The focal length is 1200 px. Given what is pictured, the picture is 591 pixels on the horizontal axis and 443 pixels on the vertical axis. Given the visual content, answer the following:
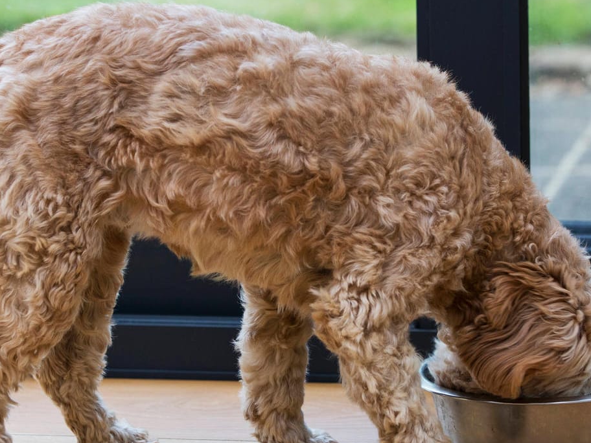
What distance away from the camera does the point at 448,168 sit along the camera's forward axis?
2892mm

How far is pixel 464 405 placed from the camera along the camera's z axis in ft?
10.4

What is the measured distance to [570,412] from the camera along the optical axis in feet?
10.1

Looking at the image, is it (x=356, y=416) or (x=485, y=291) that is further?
(x=356, y=416)

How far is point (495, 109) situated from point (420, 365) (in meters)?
1.16

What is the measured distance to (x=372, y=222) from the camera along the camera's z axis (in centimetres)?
286

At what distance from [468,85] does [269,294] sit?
1098mm

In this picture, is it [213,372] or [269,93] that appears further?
[213,372]

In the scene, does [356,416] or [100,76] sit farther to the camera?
[356,416]

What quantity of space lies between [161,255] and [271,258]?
51.6 inches

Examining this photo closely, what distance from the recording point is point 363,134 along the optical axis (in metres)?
2.87

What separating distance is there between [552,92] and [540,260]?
1.10 m

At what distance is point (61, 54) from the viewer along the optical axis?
9.66ft

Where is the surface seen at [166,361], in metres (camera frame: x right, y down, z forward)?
(-0.45, 0.49, 4.15)

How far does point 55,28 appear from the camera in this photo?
9.95 feet

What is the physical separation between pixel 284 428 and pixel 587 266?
92 cm

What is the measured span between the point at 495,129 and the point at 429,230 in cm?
110

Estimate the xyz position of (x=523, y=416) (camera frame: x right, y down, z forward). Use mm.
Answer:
(593, 509, 3096)

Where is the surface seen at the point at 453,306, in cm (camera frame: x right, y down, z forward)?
(41, 22, 309)

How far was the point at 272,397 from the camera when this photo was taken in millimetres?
3250

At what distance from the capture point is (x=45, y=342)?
2.99 metres
